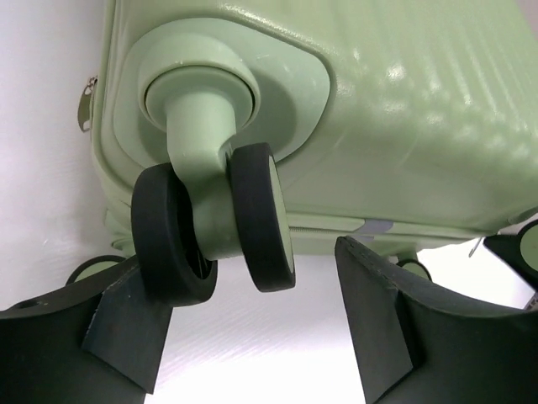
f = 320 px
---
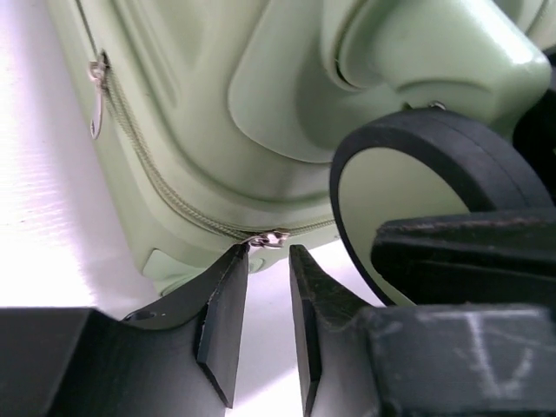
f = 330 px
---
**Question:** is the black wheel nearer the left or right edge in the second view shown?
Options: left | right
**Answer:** right

